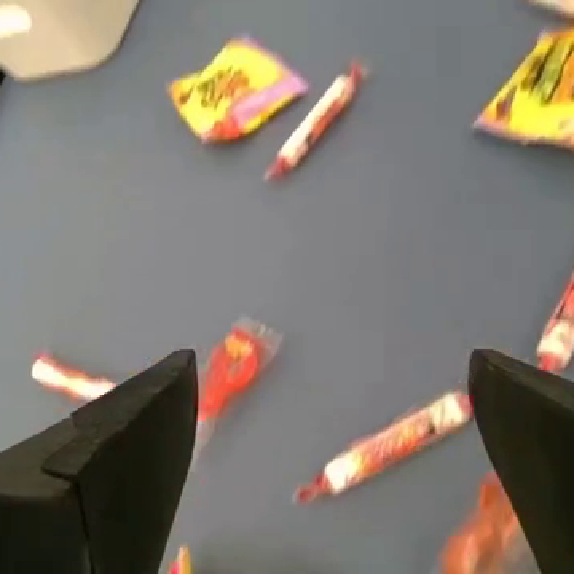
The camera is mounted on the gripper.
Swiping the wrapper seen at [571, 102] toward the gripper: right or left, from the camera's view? left
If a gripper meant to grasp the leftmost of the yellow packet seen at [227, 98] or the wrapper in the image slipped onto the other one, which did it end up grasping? the wrapper
